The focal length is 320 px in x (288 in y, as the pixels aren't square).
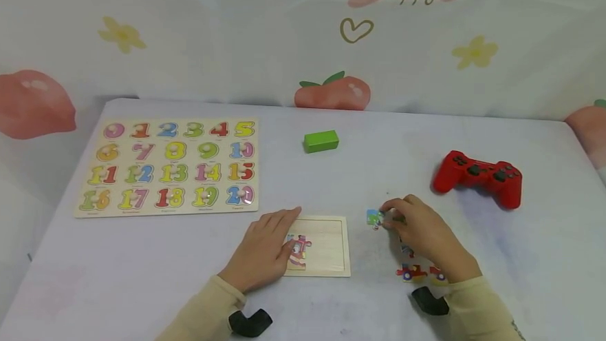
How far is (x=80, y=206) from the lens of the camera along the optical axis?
20.78 inches

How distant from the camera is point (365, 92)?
25.15 inches

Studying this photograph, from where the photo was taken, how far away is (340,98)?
651 millimetres

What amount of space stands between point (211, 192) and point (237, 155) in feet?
0.313

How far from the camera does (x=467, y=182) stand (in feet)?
1.907

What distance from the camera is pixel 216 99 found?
0.650m

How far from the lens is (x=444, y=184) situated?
23.12 inches

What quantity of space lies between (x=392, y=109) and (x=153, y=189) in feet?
1.693

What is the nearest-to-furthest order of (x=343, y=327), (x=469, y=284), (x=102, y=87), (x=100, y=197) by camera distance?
(x=469, y=284) → (x=343, y=327) → (x=100, y=197) → (x=102, y=87)

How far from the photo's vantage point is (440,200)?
586 mm

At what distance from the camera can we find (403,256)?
1.723ft

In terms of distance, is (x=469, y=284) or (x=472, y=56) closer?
(x=469, y=284)

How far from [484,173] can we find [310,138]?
0.319 metres

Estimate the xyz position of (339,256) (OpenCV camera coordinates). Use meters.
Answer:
(0.058, 0.152, 0.518)

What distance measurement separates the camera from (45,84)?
58.0cm

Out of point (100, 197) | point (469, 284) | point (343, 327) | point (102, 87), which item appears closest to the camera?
point (469, 284)

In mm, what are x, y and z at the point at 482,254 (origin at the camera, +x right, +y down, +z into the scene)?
(298, 155, 536)

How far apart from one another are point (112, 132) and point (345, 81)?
45.4cm

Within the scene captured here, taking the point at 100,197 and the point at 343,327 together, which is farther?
the point at 100,197

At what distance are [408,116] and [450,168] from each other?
0.187 meters

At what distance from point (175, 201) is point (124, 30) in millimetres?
313

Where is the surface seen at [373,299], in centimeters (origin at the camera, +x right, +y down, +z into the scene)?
(10.6, 21.4, 48.5)

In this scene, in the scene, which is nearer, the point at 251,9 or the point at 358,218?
the point at 251,9
